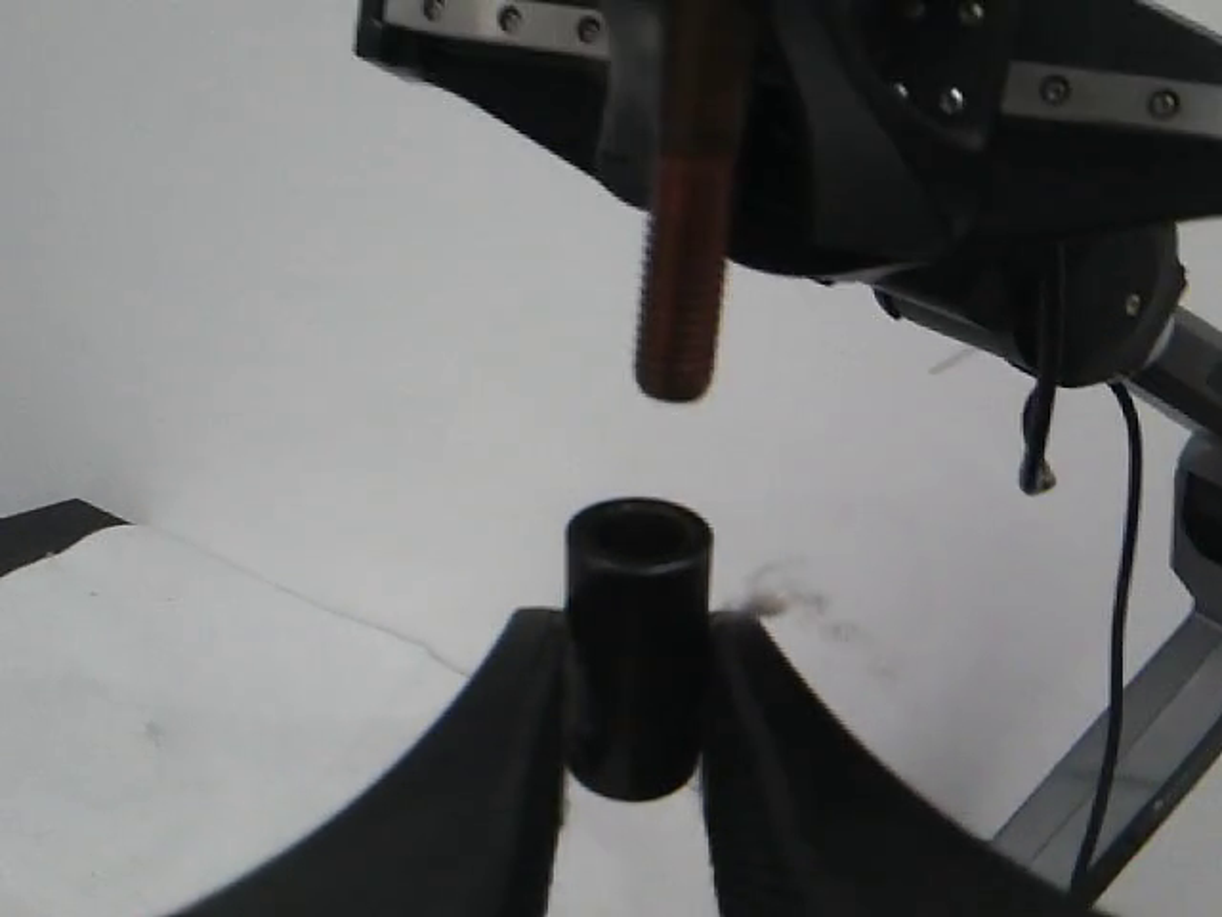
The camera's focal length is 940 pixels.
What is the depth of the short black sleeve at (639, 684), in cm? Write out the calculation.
Physical size: about 3.6 cm
Opposite edges: (639, 499), (639, 801)
Size in the image = 801 - 499 = 302 px
Depth = focal length * physical size / size in the image = 940 * 3.6 / 302 = 11.2 cm
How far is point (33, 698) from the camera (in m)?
0.596
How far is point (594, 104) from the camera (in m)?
0.173
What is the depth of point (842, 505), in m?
0.673
